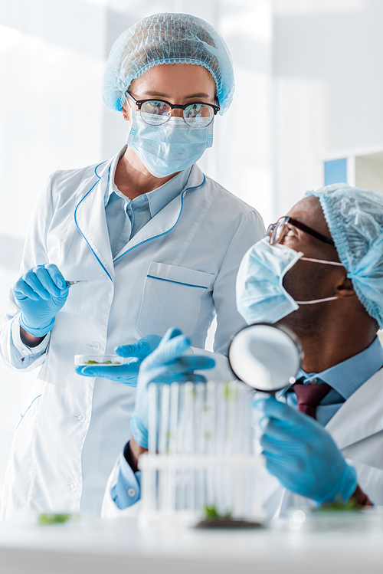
Q1. Distance between the sleeve cuff at (126,485) and the magnifying glass at (266,356) please
Tell me briefly.
A1. Roughly 0.28 m.

Q2. Tell me the width of the magnifying glass in the real world. Tell me briefly.
A2. That'd be about 0.09 m.

Q3. Looking at the blue surgical cap at (168,50), how wide is it? Tell me briefly.
A3. Best guess: 0.22 m.

Q4. Can you estimate how wide the blue surgical mask at (269,283) actually is? Tell me briefly.
A4. Somewhere near 0.16 m.

